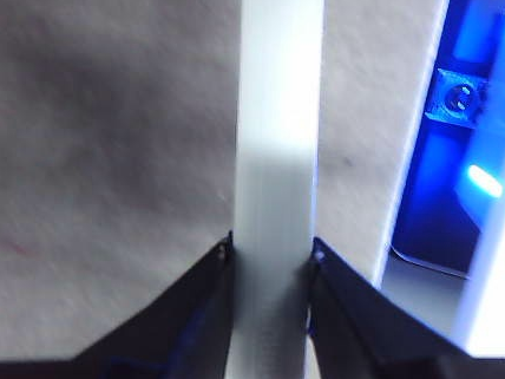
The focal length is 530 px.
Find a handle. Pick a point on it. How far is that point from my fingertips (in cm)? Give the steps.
Where the fingertips would meet: at (270, 256), depth ~ 13.3 cm
Handle: at (284, 77), depth ~ 11.4 cm
Forward = object depth - fingertip depth = 11.4 - 13.3 = -1.9 cm
Right of the fingertips ~ 0.3 cm
Down from the fingertips ~ -4.2 cm
Straight-line distance = sqrt(forward**2 + right**2 + down**2) = sqrt((-1.9)**2 + 0.3**2 + (-4.2)**2) = 4.6 cm
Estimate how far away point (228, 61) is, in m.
0.215
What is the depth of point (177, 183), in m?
0.220
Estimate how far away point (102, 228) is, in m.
0.224
